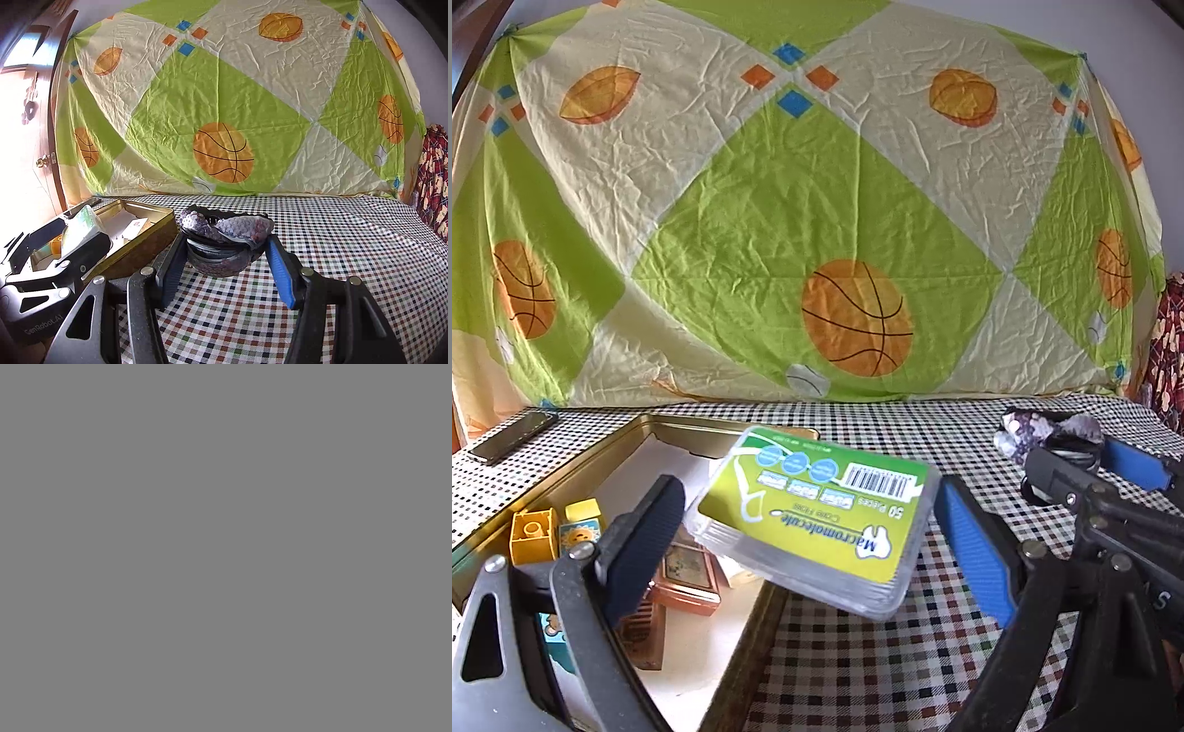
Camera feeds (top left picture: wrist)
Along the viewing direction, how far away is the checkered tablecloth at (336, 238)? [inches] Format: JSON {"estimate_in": 10.4}
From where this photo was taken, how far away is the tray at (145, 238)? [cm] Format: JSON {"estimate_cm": 23.5}
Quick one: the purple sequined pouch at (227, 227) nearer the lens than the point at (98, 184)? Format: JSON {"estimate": true}
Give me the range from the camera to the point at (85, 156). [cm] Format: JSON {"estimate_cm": 46.5}
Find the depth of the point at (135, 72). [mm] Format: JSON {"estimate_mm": 363}
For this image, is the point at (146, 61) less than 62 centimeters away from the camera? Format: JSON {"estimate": true}
